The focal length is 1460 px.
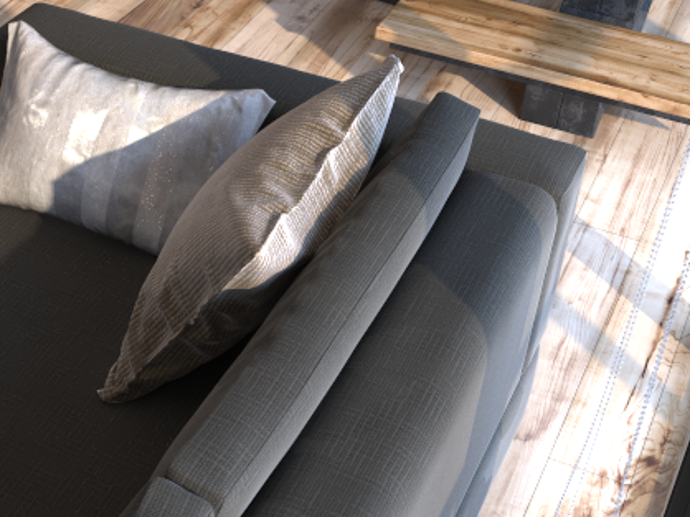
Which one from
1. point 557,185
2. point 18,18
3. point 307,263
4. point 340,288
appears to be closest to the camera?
point 340,288

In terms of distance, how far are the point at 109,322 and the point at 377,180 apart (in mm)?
473

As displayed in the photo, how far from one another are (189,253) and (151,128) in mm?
395

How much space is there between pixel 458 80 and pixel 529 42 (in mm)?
262

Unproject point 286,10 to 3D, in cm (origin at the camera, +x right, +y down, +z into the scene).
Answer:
(-16, -66, 390)

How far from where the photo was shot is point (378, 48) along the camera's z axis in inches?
149

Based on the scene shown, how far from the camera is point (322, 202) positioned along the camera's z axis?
196 cm

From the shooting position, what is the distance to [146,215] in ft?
7.39

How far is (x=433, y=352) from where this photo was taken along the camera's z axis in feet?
6.06

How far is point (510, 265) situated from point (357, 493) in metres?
0.52

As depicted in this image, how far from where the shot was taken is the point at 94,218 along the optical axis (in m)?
2.28

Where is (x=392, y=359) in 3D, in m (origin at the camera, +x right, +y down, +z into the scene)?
(0.06, 0.12, 1.83)

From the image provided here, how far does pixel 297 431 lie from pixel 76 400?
1.58 feet

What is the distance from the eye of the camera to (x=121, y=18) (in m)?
3.77

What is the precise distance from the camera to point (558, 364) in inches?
110

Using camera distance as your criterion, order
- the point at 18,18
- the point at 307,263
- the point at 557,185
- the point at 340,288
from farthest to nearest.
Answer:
the point at 18,18
the point at 557,185
the point at 307,263
the point at 340,288

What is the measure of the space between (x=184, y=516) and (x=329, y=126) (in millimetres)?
747

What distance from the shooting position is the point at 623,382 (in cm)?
278

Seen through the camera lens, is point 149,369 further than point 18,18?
No

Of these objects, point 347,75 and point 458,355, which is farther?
point 347,75

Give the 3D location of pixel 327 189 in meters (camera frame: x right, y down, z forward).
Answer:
(-0.02, -0.09, 1.98)

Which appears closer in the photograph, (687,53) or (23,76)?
(23,76)

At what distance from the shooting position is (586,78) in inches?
132
